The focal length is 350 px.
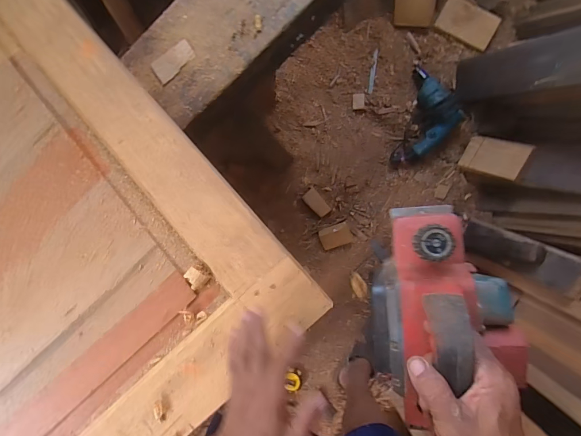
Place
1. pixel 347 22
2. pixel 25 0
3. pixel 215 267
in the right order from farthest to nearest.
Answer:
pixel 347 22, pixel 25 0, pixel 215 267

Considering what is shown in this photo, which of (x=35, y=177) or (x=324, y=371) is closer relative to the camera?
(x=35, y=177)

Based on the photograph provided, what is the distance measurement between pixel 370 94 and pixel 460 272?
832 mm

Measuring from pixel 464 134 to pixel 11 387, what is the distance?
1190mm

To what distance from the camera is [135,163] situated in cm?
52.5

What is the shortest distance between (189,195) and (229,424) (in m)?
0.304

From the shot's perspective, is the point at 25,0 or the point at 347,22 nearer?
the point at 25,0

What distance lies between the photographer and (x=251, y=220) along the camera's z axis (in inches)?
19.53

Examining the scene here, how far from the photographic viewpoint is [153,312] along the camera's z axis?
0.511 metres

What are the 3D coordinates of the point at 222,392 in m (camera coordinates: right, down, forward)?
(-0.098, 0.249, 0.491)

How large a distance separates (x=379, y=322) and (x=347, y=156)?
78.0 centimetres

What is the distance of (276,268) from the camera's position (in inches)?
19.27

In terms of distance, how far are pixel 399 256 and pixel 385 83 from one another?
0.814 m

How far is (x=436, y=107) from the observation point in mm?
1000

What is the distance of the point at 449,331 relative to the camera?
31.2 cm

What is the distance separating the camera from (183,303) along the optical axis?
508 millimetres

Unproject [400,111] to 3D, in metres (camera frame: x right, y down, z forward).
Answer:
(0.334, -0.324, 1.067)

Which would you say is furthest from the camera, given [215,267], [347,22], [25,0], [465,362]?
[347,22]

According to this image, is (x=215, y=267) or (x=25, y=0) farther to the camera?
(x=25, y=0)

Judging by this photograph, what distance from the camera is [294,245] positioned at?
45.27 inches

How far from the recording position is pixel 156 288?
1.681ft

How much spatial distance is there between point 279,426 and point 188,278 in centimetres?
23.0

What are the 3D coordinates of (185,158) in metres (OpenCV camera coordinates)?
(-0.156, -0.088, 0.509)
